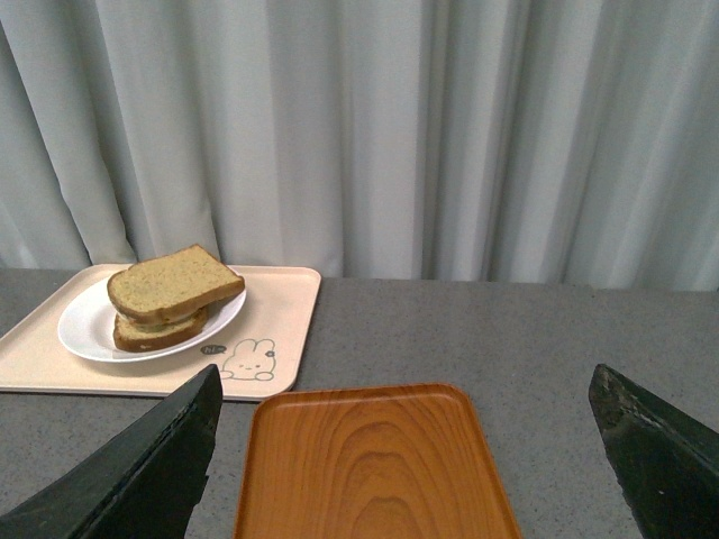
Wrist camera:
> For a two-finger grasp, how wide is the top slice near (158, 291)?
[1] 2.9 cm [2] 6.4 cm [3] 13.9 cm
3
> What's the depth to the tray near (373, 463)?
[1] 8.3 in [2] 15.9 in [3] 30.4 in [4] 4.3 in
2
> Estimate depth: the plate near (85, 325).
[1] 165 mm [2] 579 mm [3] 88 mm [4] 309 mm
2
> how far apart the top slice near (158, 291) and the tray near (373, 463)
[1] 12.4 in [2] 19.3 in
1
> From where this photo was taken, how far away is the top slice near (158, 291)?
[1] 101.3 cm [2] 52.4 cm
2
